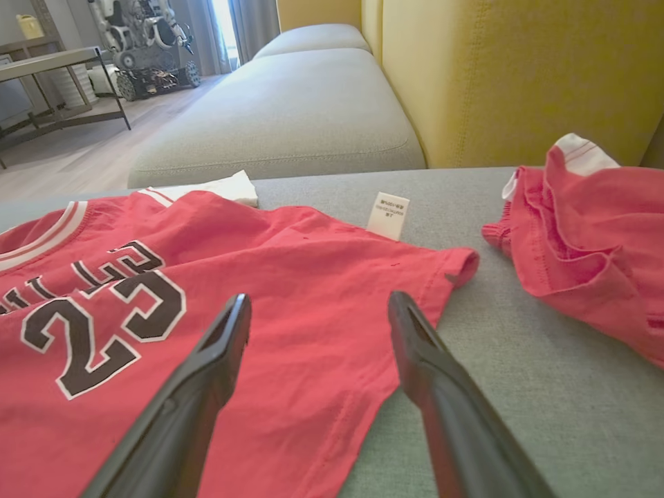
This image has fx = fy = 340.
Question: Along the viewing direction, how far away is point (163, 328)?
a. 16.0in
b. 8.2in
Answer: b

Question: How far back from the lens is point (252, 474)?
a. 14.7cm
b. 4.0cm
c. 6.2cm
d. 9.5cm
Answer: a

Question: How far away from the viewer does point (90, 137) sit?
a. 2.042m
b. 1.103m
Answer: a

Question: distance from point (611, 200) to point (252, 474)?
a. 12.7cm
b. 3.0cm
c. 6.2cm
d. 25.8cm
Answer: d

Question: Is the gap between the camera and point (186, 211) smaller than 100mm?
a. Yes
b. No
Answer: b

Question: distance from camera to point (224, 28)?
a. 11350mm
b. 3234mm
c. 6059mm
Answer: b

